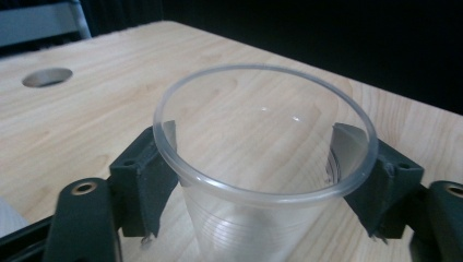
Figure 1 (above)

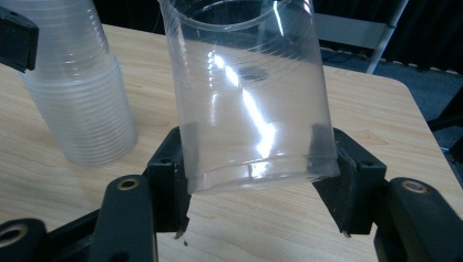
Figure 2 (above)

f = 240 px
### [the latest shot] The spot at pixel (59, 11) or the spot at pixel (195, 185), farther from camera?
The spot at pixel (59, 11).

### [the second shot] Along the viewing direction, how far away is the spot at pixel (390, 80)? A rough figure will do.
415 millimeters.

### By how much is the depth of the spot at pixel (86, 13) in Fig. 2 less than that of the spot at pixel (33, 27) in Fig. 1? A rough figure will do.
1125 millimeters.

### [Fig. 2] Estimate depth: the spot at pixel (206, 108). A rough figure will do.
73 millimeters.

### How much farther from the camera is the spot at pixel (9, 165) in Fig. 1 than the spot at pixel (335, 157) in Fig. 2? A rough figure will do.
95 millimeters.

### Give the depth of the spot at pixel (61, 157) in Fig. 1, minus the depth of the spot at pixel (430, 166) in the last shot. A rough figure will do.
-83 millimeters.

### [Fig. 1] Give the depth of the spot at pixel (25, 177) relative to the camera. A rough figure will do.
167 millimeters.

